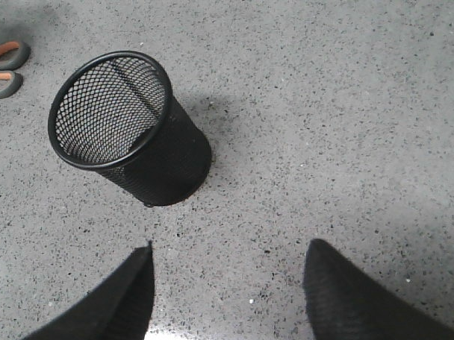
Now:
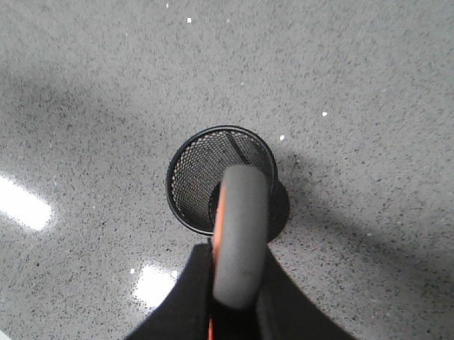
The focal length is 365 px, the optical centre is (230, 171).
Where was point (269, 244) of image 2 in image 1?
[195, 193]
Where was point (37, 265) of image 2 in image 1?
out of view
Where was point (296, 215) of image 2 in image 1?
[219, 156]
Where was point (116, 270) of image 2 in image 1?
[27, 268]
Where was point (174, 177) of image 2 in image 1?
[59, 123]
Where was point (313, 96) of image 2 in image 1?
[215, 38]
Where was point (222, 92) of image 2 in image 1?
hidden
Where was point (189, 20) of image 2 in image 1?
out of view
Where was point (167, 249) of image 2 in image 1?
[84, 229]
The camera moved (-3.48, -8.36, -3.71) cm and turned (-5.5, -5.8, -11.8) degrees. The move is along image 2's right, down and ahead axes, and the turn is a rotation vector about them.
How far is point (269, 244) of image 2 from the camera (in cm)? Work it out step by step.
In image 1: (195, 193)
Lens distortion: small
With the camera's turn undone = (195, 193) rotated by (5.5, 5.8, 11.8) degrees = (232, 154)
Disparity in y = 154 - 244 = -90 px
Pixels from centre = 154 - 171 = -17 px
Depth = (focal length * move down - pixels from centre * move ahead) / disparity = (365 * (-8.36) - (-17) * (-3.71)) / (-90) = (-3051.4 - 63.07) / (-90) = -3114.47 / (-90) = 34.6 cm
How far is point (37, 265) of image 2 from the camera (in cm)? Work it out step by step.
In image 1: out of view, so can't triangulate
Depth ~ 41.0 cm
